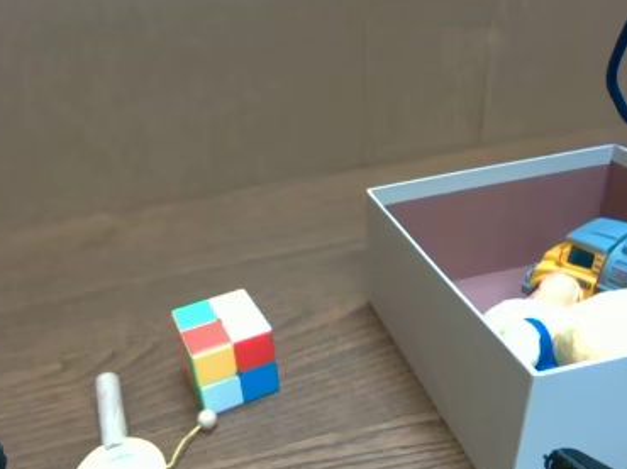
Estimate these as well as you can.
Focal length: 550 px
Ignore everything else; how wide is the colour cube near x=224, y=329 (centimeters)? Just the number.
5.1

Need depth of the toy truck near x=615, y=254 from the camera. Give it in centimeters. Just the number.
32.3

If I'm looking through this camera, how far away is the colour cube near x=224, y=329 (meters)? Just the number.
0.324

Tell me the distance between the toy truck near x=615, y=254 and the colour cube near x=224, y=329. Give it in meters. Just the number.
0.235

